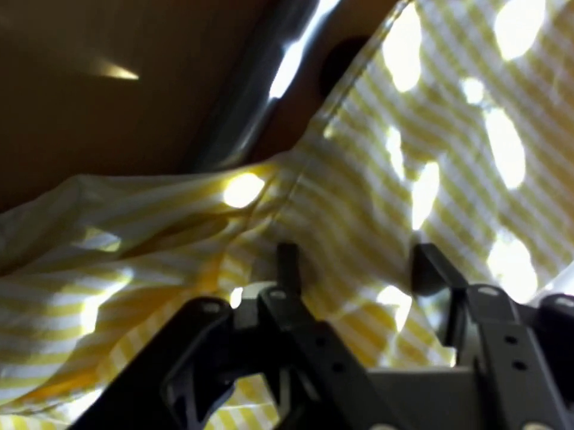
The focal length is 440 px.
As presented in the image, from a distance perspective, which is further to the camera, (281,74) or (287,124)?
(287,124)

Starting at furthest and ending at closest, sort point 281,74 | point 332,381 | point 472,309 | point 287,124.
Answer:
point 287,124, point 281,74, point 472,309, point 332,381

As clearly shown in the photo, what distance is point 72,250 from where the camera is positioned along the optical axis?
147 mm

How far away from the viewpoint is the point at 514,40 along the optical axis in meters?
0.17

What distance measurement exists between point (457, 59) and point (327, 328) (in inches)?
4.81

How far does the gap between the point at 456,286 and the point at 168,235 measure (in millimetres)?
98

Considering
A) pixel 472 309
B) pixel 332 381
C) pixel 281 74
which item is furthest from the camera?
pixel 281 74

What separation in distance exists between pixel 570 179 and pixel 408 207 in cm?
7.4

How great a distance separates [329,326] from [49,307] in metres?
0.09

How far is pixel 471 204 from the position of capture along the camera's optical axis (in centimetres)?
17.6

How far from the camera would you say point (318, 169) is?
0.16 m

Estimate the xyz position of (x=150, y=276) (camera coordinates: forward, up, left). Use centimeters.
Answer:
(15.0, -2.1, 4.7)

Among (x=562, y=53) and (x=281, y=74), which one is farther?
(x=562, y=53)

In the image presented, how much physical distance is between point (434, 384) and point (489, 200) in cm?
10.8

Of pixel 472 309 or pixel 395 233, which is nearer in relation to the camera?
pixel 472 309

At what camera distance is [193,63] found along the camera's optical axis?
0.506 ft

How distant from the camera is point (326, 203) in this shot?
163mm

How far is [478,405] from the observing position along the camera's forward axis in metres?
0.09

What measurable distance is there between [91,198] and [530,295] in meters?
0.18

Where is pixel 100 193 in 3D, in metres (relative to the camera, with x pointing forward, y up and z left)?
(0.151, 0.007, 0.065)

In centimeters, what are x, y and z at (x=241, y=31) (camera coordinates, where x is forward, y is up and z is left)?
(15.3, 6.4, 1.6)

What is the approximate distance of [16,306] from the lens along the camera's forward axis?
0.14m

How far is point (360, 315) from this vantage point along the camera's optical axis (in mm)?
165
